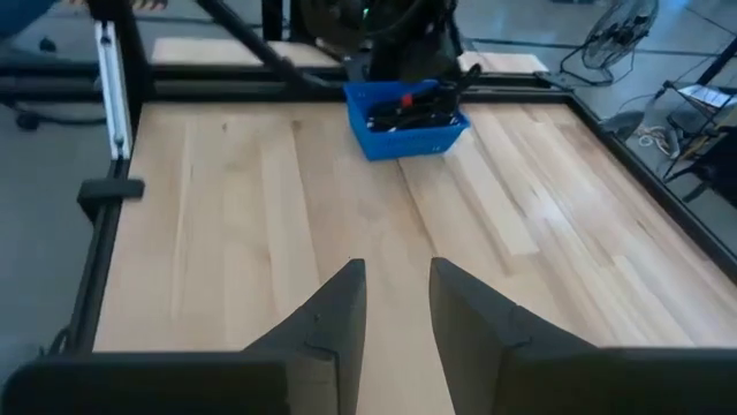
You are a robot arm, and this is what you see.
Find the depth of the spot at (297, 171).
[a] 22.6 centimetres
[b] 100.4 centimetres
[c] 47.6 centimetres
[d] 211.9 centimetres
Answer: c
Could you check which is nearer to the camera, the spot at (653, 125) or the spot at (160, 161)?
[a] the spot at (653, 125)
[b] the spot at (160, 161)
Answer: b
From this vantage point, how far off is the spot at (587, 212)?
[a] 35.1 centimetres
[b] 76.9 centimetres
[c] 23.7 centimetres
[d] 51.9 centimetres
Answer: d
The spot at (234, 339) and the spot at (71, 45): how much farther off is the second one?
[a] 162.5 centimetres
[b] 289.1 centimetres
[c] 514.4 centimetres
Answer: a
What distance separates the spot at (685, 88) from the camera?
[a] 175.3 centimetres
[b] 264.1 centimetres
[c] 77.3 centimetres
[d] 116.4 centimetres
Answer: b
